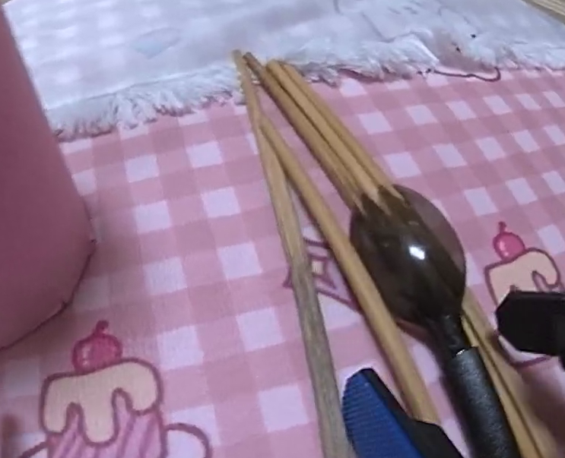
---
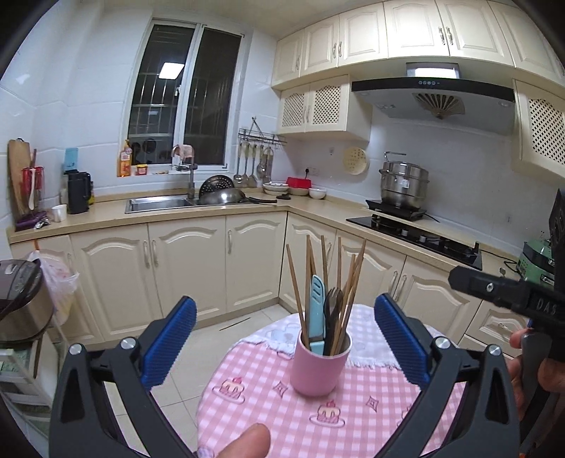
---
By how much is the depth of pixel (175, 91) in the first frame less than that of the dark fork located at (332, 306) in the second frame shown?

13 cm

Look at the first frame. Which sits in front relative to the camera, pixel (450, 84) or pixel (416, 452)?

pixel (416, 452)

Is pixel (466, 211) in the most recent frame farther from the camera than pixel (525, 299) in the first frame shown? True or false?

true

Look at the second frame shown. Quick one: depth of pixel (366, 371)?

around 34 cm

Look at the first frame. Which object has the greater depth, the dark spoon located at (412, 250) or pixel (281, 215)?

pixel (281, 215)

